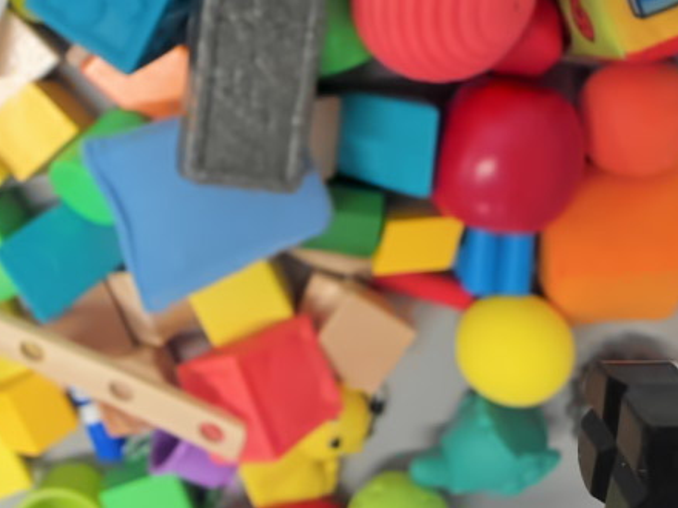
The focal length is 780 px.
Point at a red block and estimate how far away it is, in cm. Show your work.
Pixel: (271, 379)
Edge pixels: (240, 340), (286, 449)
Span in pixels = √((286 - 240)² + (449 - 340)²) = 118 px
Physical span ≈ 5.7 cm
Depth = focal length · physical span / span in pixels = 780 · 5.7 / 118 = 37.7 cm
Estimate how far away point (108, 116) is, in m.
0.400
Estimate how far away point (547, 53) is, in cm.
37.2
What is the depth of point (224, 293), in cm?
40.4
